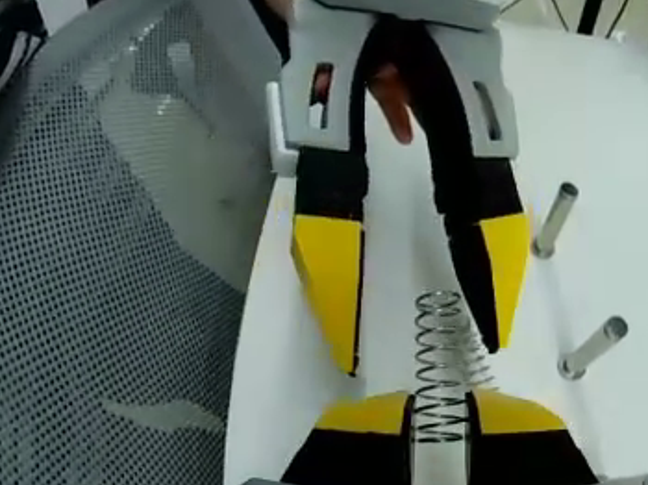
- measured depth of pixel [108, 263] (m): 0.21
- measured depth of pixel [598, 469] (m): 0.14
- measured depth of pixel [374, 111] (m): 0.33
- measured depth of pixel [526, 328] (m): 0.20
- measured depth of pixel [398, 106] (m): 0.18
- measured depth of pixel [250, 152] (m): 0.32
